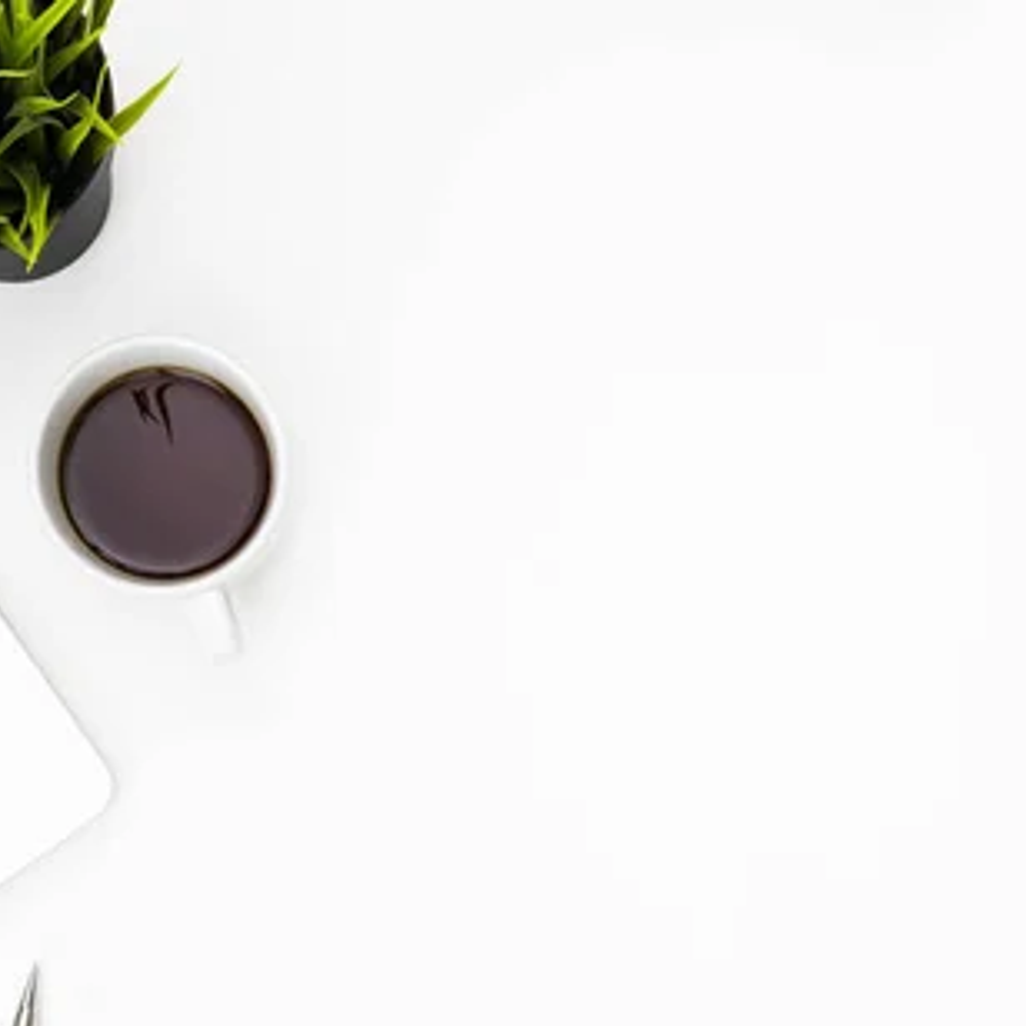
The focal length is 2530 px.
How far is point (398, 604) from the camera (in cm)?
92.6
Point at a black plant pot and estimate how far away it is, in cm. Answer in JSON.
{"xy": [58, 241], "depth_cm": 89.3}
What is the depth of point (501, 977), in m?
0.922
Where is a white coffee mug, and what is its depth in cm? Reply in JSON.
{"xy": [244, 554], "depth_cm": 85.9}
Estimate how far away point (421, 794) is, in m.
0.923
